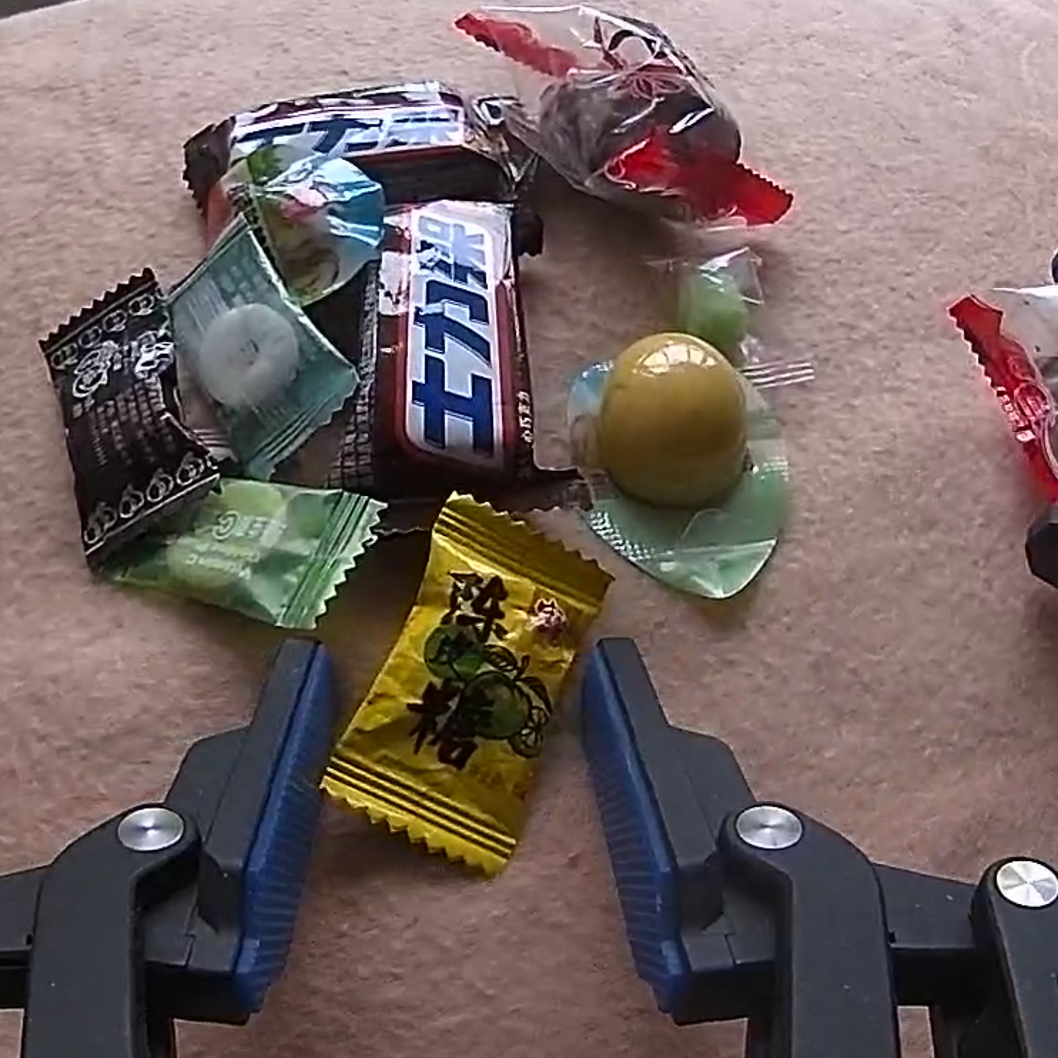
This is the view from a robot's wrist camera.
Question: Seen from the camera, is the motion left or right when the hand shifts sideways from where the yellow ball is to where the yellow candy packet at [441, 747] is?
a. left
b. right
Answer: a. left

Question: If the robot clears objects from left to right in the image, which does it pick first, the yellow ball or the yellow candy packet at [441, 747]?
a. the yellow ball
b. the yellow candy packet
Answer: b. the yellow candy packet

